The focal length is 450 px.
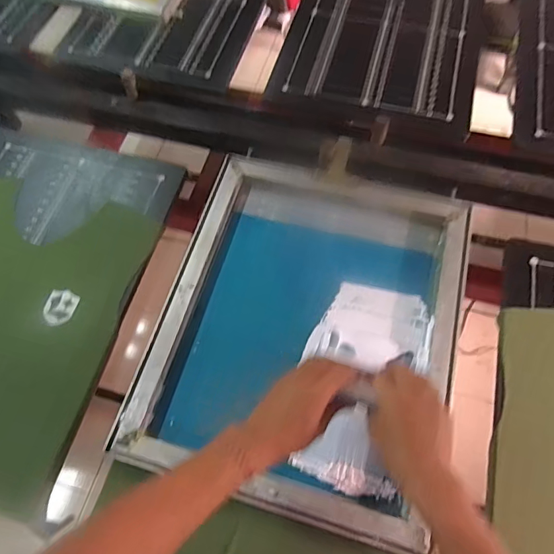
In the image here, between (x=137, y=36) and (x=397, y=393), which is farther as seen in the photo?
(x=137, y=36)

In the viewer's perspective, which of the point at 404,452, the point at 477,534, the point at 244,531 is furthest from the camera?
the point at 244,531

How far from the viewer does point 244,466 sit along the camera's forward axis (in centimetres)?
43.1

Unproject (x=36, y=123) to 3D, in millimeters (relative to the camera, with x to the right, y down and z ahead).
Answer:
(-459, -290, 825)

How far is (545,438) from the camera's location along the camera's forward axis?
0.639m

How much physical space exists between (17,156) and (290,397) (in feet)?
2.267

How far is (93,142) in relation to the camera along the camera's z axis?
0.815 metres

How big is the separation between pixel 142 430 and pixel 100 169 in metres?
0.477

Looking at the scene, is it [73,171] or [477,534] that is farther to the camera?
[73,171]

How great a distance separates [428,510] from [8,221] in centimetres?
74.3

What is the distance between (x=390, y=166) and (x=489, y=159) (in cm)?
17.6

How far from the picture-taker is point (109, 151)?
815 millimetres

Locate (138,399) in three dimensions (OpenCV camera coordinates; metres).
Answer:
(-0.188, 0.165, 0.588)

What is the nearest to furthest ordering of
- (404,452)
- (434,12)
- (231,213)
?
(404,452), (231,213), (434,12)

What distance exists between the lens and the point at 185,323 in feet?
2.144

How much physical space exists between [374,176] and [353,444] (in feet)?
1.400

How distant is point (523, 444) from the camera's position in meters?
0.647

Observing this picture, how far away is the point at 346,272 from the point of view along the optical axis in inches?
28.48

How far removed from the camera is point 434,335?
2.122 ft

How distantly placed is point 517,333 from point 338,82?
58.8 centimetres

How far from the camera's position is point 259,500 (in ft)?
1.775

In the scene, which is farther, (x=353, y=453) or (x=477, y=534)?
(x=353, y=453)

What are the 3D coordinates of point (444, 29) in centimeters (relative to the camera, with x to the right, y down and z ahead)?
(34.3, -51.1, 95.7)
